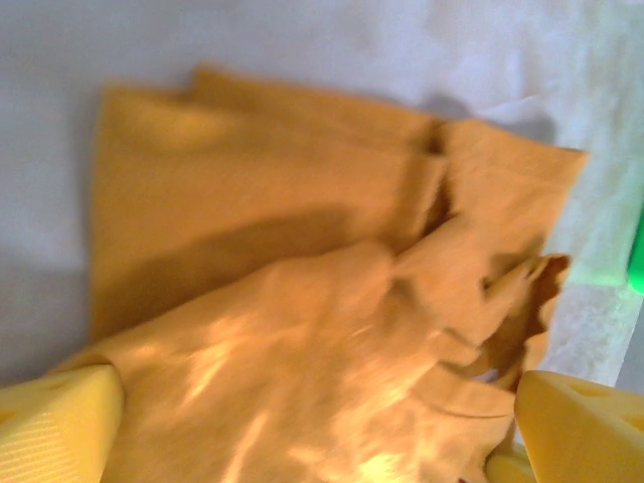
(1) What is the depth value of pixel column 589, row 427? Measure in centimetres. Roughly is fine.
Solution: 7 cm
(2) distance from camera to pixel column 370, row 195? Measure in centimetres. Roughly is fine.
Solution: 15 cm
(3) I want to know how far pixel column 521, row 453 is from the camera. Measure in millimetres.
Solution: 260 mm
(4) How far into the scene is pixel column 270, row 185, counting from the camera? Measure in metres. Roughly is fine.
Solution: 0.12 m
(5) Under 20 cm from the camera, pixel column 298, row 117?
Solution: Yes
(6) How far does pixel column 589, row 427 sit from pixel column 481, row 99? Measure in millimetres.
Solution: 163 mm
